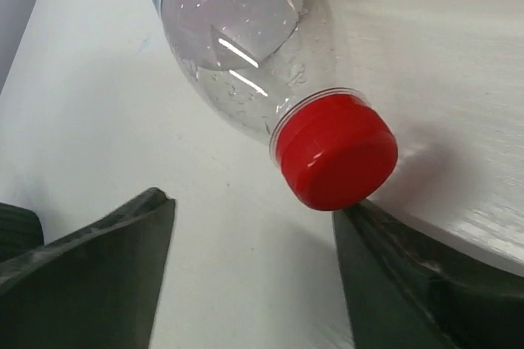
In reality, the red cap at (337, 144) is 2.8 cm wide.
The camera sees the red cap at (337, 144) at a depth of 10.3 cm.
